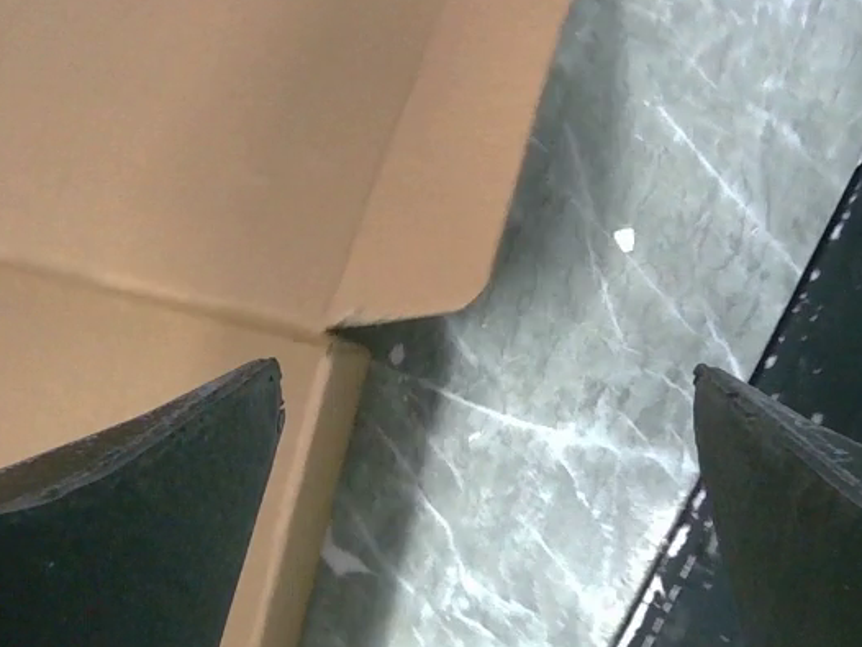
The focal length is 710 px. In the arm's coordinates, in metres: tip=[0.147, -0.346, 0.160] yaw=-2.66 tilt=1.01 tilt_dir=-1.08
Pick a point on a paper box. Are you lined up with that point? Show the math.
Paper box: pixel (181, 97)
Where the gripper would land if it went straight down: (503, 378)
Gap right in the picture ≈ -0.120 m
Gap up in the picture ≈ 0.102 m
Picture right, in the arm's axes = (cos(yaw), sin(yaw)) = (cos(-2.66), sin(-2.66)) = (-0.886, -0.463)
Picture up, in the arm's axes = (-sin(yaw), cos(yaw)) = (0.463, -0.886)
Move = gap right · picture right + gap up · picture up = -0.120 · (-0.886, -0.463) + 0.102 · (0.463, -0.886) = (0.154, -0.035) m
Target = tip + move = (0.147, -0.346) + (0.154, -0.035) = (0.301, -0.381) m
Distance to move = √(0.154² + (-0.035)²) = 0.158 m
Lined up (within 0.02 m)? 0.158 ≥ 0.02, so no
